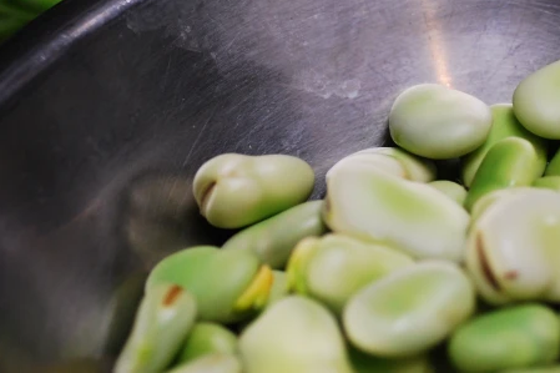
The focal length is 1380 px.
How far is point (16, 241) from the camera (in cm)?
24.8
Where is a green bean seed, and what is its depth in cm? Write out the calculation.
Position in the image: (395, 213)
Edge pixels: (328, 191), (465, 236)
Size in pixels = sqrt((465 - 328)^2 + (236 - 191)^2) = 144 px
Real size ≈ 2.7 cm
Distance = focal length * real size / size in pixels = 1380 * 2.7 / 144 = 25.9 cm
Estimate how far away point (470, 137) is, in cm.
27.5
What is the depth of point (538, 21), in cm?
29.3
